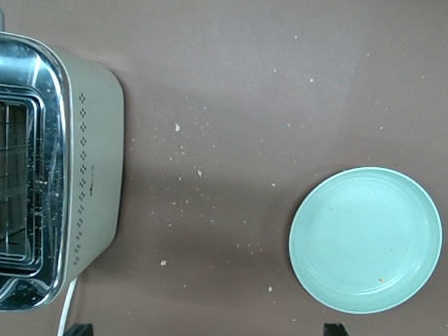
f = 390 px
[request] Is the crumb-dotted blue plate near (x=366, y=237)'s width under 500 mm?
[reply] yep
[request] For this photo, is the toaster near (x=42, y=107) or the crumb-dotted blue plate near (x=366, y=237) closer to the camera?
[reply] the toaster
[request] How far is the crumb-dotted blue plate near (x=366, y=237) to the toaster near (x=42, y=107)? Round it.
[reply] about 0.42 m
